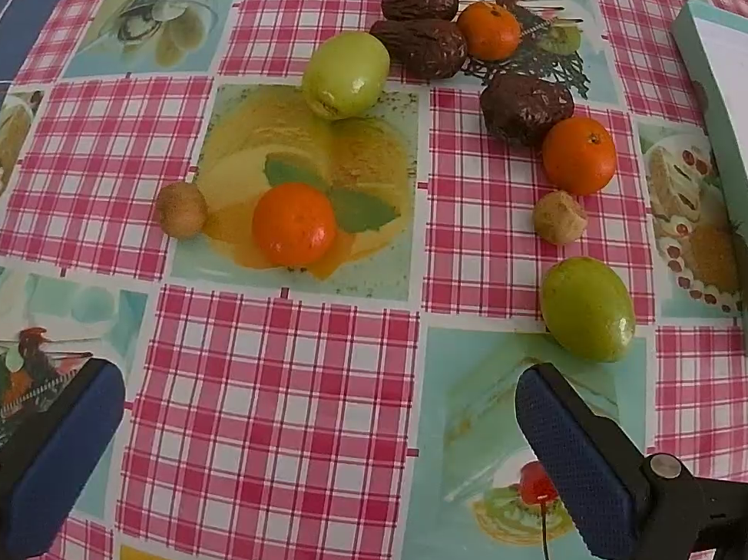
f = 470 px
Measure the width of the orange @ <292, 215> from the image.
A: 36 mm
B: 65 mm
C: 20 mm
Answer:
A
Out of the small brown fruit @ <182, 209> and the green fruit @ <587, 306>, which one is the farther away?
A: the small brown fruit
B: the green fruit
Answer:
A
